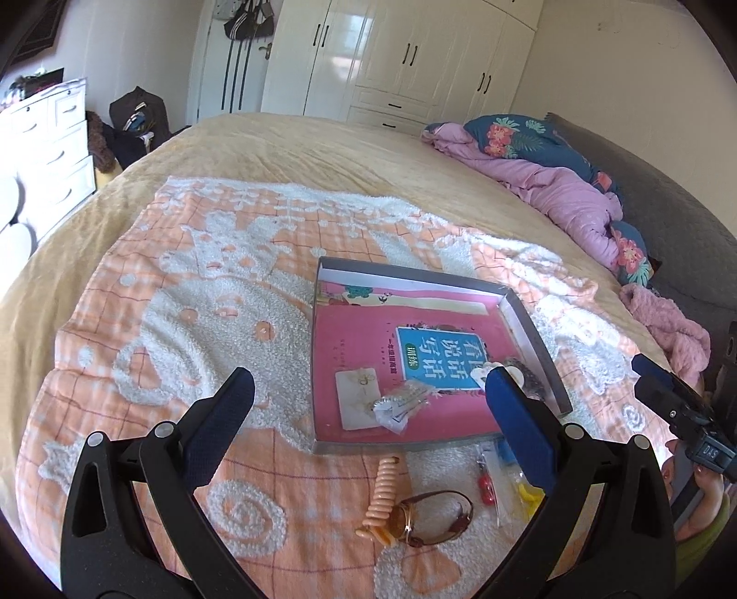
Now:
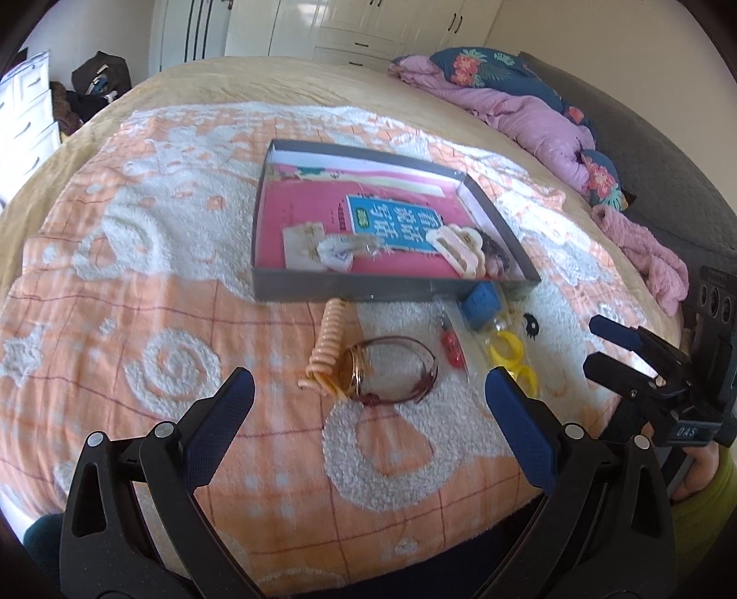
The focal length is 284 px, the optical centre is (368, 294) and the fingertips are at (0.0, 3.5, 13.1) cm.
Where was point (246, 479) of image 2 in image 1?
out of view
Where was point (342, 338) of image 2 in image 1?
[394, 496]
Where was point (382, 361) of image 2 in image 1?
[426, 508]
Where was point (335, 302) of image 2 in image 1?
[389, 462]
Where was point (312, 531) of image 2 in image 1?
out of view
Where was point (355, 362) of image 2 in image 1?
[407, 518]
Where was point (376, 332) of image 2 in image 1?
[423, 482]
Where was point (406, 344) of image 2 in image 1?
[448, 494]
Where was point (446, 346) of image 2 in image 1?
[481, 487]
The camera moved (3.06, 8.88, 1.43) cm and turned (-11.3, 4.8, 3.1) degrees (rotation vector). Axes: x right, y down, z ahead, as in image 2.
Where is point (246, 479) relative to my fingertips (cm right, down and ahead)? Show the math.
In image 1: out of view, so can't triangulate
Estimated depth ≈ 13.2 cm
Right of the camera ≈ -7.3 cm
Down from the camera ≈ 11.1 cm
From the fingertips = (right, down, depth) - fingertips = (-7.3, 11.1, 13.2) - (0.0, 3.5, 13.1) = (-7.3, 7.6, 0.1) cm
Between the fingers? no
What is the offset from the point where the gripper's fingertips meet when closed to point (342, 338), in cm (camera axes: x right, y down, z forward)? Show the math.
In image 1: (394, 496)
Lens distortion: too large to triangulate
Estimated depth ≈ 19.9 cm
Right of the camera = (x - centre x) × depth / focal length = (342 - 368) × 19.9 / 284 = -1.8 cm
Down from the camera = (y - centre y) × depth / focal length = (338 - 294) × 19.9 / 284 = 3.1 cm
From the fingertips = (right, down, depth) - fingertips = (-1.8, 3.1, 19.9) - (0.0, 3.5, 13.1) = (-1.8, -0.4, 6.8) cm
Between the fingers? no
